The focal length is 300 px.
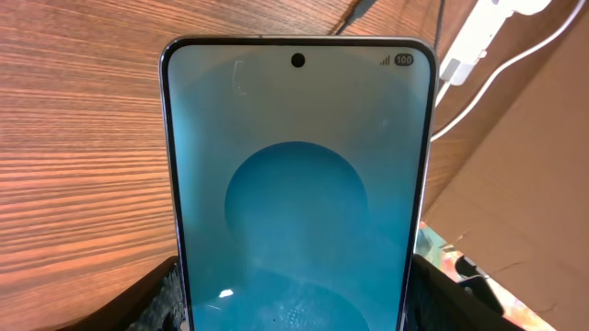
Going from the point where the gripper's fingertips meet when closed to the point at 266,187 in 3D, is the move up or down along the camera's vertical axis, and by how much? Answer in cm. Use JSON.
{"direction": "up", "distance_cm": 2.8}

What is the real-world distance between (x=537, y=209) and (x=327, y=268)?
31.71 inches

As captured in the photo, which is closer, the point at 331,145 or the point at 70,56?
the point at 331,145

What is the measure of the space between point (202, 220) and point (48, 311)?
314mm

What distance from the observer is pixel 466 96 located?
1.698 feet

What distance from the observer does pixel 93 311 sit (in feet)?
1.039

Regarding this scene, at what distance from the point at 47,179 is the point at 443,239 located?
2.984 ft

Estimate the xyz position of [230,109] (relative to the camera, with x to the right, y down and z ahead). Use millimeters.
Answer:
(-16, -14, 75)

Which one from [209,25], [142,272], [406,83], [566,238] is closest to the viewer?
[406,83]

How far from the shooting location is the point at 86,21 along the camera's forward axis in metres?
0.166

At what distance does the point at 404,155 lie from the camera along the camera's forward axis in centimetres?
7.8

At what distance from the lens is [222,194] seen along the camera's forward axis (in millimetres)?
81

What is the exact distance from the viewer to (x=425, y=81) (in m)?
0.073

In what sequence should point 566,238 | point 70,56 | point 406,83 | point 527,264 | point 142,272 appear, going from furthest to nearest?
point 527,264 > point 566,238 > point 142,272 > point 70,56 > point 406,83

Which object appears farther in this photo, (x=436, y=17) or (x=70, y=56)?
(x=436, y=17)

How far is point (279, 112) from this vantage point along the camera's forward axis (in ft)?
0.248

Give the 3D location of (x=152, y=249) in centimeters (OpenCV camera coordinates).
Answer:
(-14.9, 8.7, 31.0)

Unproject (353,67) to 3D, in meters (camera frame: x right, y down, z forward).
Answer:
(0.014, -0.024, 0.072)

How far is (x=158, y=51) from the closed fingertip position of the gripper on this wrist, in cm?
17.4

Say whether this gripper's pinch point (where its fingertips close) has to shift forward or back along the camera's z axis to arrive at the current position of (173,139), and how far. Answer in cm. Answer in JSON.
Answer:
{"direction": "back", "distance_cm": 1.9}

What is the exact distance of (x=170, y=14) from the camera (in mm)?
187

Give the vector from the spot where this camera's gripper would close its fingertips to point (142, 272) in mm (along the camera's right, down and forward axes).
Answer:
(-166, 82, 228)

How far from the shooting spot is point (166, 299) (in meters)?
0.080

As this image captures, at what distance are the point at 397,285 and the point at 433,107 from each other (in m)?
0.053

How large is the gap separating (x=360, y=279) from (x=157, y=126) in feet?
0.651

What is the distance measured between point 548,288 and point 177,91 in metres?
0.900

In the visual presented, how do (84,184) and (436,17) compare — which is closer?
(84,184)
